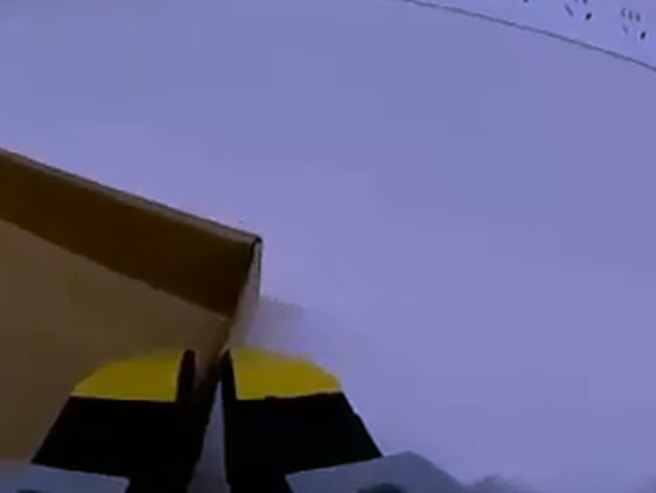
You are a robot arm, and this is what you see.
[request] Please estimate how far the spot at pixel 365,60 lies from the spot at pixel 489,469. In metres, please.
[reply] 0.193m.
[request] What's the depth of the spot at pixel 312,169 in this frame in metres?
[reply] 0.201m.
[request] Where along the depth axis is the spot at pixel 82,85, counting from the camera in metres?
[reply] 0.216m.
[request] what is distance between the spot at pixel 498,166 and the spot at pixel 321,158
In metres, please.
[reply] 0.081m.
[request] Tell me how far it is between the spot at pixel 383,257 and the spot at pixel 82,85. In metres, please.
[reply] 0.181m.
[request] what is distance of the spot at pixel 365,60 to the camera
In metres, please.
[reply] 0.216m.
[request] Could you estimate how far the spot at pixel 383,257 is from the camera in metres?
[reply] 0.190m.
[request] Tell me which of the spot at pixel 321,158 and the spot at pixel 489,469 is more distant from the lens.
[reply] The spot at pixel 321,158.
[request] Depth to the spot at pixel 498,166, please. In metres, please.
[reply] 0.199m.
